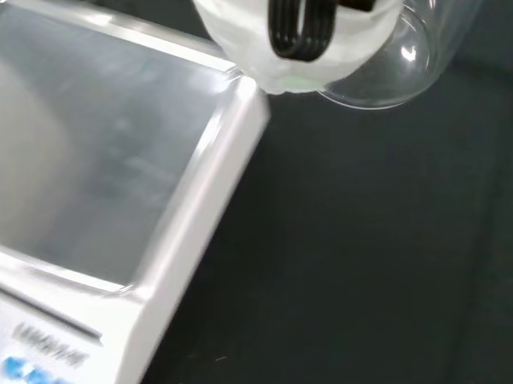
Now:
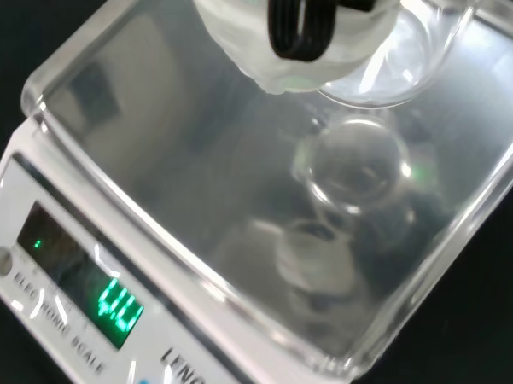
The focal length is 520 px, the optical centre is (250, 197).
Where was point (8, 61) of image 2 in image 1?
out of view
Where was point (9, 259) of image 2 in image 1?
out of view
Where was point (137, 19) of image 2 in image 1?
out of view
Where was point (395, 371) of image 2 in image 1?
[201, 302]
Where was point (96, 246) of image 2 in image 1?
out of view
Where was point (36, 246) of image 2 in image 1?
out of view
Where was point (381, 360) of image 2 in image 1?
[191, 298]
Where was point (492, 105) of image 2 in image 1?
[198, 100]
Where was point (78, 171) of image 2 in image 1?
out of view
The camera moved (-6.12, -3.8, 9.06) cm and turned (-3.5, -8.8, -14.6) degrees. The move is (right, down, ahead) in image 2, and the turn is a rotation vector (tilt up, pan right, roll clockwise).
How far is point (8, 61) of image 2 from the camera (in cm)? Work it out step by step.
Same point in image 1: out of view, so can't triangulate
Depth by eye ≈ 33.9 cm
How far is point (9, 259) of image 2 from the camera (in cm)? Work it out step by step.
Same point in image 1: out of view, so can't triangulate
Depth by eye ≈ 25.7 cm
